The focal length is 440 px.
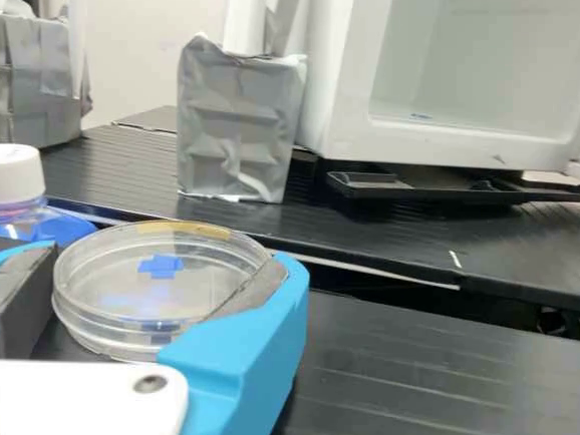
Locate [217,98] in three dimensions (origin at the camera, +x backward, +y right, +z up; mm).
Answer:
(-296, -49, 80)

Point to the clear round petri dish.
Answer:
(107, 291)

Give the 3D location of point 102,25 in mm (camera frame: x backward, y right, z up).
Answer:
(-1167, -489, 503)

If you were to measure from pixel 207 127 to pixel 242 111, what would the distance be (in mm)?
26

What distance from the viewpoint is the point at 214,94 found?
11.62 inches

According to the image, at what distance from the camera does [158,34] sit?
1.146m

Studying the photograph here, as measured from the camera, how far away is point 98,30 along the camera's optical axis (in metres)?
1.176

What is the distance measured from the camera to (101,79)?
48.22 inches

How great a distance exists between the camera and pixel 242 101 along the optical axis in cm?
29.8

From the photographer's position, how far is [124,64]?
1.195 metres

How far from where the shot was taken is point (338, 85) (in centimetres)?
29.2

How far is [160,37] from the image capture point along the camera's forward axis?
1.147 meters
